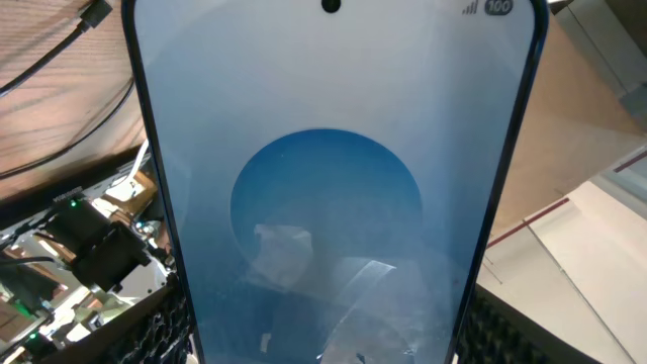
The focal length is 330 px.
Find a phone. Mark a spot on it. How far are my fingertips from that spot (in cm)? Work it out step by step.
Where the fingertips would meet: pixel (322, 298), depth: about 9.5 cm
Phone: pixel (334, 107), depth: about 6.8 cm
Forward = object depth - fingertip depth = 6.8 - 9.5 = -2.7 cm
Right of the fingertips: about 0.3 cm
Down from the fingertips: about -4.9 cm
Straight-line distance = sqrt(forward^2 + right^2 + down^2) = sqrt((-2.7)^2 + 0.3^2 + (-4.9)^2) = 5.6 cm
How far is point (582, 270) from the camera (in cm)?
240.6
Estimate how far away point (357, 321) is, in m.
0.091
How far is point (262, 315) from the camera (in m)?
0.091
